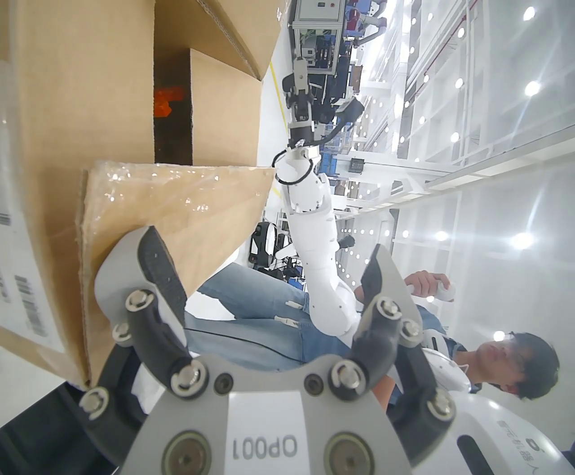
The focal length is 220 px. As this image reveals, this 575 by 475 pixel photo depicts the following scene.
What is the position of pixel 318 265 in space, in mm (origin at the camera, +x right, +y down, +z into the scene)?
(100, 71, 481)

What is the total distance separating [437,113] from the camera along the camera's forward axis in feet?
19.458

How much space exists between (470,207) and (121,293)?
25.303ft

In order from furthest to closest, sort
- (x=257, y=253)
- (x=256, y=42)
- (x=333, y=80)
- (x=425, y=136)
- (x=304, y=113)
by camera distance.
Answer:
(x=425, y=136) → (x=333, y=80) → (x=257, y=253) → (x=304, y=113) → (x=256, y=42)

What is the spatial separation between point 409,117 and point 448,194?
279.0cm

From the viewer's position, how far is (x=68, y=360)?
0.094 metres

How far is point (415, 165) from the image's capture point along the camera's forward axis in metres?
6.666

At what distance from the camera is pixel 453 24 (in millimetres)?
4632

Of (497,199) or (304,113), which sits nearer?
(304,113)

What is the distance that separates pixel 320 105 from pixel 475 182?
15.270 ft

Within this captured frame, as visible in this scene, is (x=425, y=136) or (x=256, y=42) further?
(x=425, y=136)

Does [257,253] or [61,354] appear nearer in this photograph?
[61,354]

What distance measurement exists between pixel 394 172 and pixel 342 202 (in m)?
1.936

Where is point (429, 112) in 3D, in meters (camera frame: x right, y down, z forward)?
(4.687, -3.627, 6.149)

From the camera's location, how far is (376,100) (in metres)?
6.882

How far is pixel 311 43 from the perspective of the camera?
385.2 cm

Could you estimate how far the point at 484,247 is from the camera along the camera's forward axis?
5067 mm

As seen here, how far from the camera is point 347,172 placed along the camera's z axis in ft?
24.013

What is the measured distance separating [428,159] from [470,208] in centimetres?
197.6

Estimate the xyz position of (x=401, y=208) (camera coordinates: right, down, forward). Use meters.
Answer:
(4.711, -0.925, 7.789)

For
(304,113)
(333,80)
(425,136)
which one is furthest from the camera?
(425,136)

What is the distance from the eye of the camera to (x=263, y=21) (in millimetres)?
230

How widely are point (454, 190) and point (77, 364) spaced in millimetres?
8198
